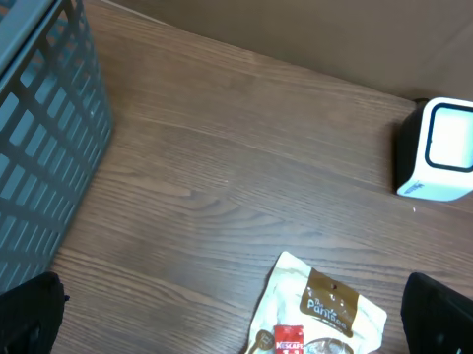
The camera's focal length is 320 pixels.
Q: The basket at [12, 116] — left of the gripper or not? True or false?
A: True
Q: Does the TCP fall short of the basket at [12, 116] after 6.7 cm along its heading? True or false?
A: True
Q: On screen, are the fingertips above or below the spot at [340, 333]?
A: Above
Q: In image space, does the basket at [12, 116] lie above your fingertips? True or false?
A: True
